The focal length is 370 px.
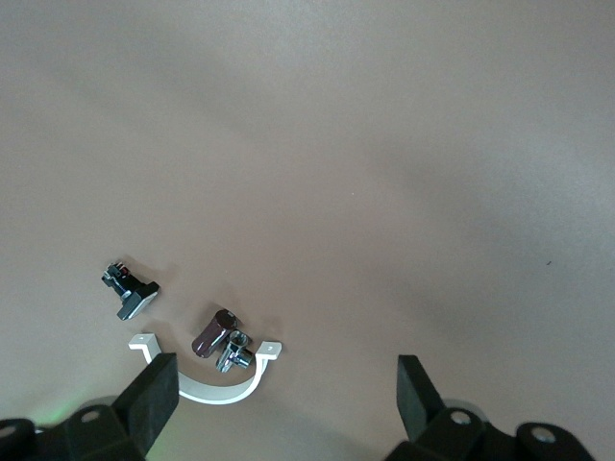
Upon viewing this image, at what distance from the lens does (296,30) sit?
327 millimetres

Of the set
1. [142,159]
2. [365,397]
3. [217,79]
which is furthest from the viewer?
[365,397]

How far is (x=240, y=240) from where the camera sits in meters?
0.414

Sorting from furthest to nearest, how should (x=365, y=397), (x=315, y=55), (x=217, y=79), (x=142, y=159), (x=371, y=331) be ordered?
(x=365, y=397) > (x=371, y=331) > (x=142, y=159) > (x=217, y=79) > (x=315, y=55)

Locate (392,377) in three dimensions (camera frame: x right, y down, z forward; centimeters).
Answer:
(9.9, 17.3, 44.9)

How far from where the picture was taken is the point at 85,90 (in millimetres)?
379

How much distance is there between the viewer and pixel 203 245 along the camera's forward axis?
0.425m

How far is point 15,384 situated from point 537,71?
31.11 inches

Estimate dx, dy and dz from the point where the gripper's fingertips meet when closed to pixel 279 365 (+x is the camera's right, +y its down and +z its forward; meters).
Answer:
(-0.030, 0.104, 0.308)

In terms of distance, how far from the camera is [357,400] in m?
0.472

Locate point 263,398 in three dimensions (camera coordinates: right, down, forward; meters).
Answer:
(-0.063, 0.220, 0.498)

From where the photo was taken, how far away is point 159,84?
0.365 metres

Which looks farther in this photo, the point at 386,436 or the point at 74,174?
the point at 386,436

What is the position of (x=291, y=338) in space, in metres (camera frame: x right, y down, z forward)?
(-0.023, 0.126, 0.453)

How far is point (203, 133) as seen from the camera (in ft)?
1.233

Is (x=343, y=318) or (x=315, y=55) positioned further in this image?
(x=343, y=318)

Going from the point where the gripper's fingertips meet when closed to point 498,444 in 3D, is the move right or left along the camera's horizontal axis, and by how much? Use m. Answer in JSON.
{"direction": "right", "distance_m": 0.062}

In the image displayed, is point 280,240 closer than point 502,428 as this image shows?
Yes

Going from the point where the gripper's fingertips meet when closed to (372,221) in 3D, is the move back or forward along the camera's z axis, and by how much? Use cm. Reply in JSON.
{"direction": "forward", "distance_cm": 21.6}

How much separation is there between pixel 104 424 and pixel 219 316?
1.141 feet

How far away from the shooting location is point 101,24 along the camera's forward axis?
0.352m

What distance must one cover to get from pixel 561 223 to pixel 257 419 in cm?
44.3

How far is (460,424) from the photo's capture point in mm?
101

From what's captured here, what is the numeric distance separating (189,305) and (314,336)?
0.159 m

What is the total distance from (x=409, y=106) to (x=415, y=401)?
0.909 feet

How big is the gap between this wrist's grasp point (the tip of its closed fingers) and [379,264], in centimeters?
24.9

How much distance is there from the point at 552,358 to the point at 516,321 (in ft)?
0.206
